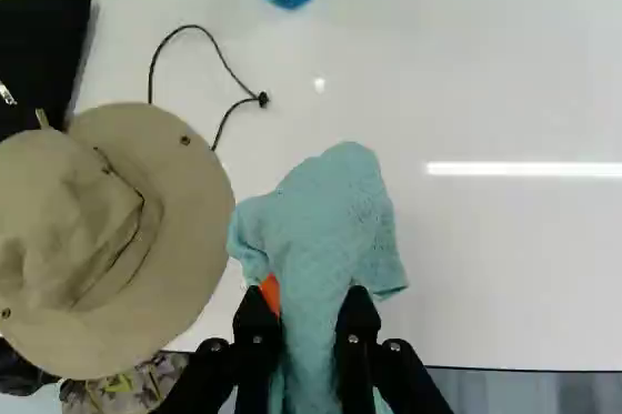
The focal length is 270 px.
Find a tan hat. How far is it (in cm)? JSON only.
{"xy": [91, 231], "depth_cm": 23.1}
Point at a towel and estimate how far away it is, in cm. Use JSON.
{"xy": [319, 233], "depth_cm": 11.3}
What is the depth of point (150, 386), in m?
0.91
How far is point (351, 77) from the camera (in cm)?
32.6
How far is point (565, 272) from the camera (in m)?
0.25
